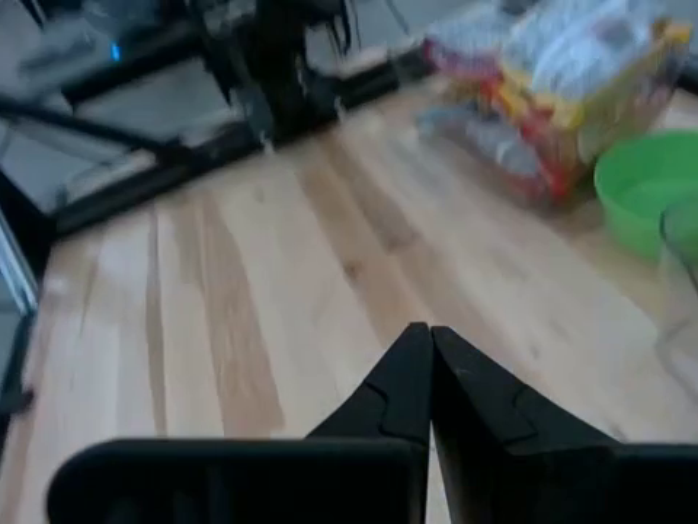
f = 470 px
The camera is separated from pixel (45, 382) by 46 centimetres.
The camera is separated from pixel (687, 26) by 35 centimetres.
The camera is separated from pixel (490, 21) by 46 centimetres.
